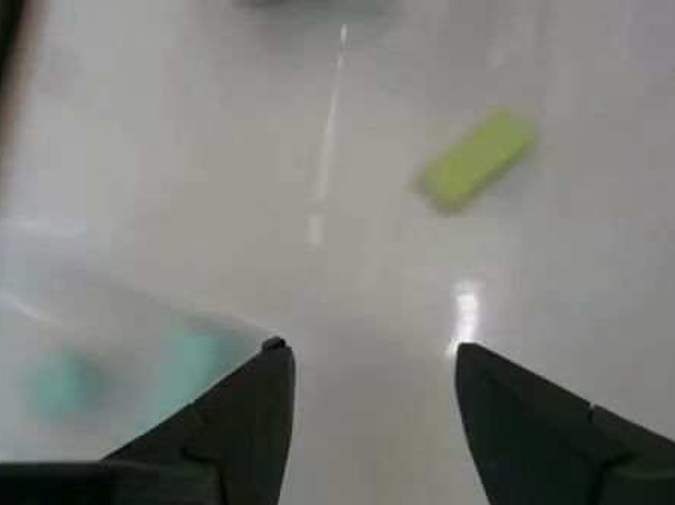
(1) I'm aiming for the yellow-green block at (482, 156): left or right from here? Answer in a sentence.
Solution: To line up with the yellow-green block at (482, 156), the gripper must shift right.
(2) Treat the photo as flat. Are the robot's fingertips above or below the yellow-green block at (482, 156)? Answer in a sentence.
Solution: The robot's fingertips appear below the yellow-green block at (482, 156) in the photo.
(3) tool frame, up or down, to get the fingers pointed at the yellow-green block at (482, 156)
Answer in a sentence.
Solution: For pointing at the yellow-green block at (482, 156), the required vertical shift in the gripper's own frame is up.
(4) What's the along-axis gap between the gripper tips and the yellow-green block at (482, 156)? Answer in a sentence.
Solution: The forward distance from the fingertips along the approach axis to the yellow-green block at (482, 156) is 190 millimeters.
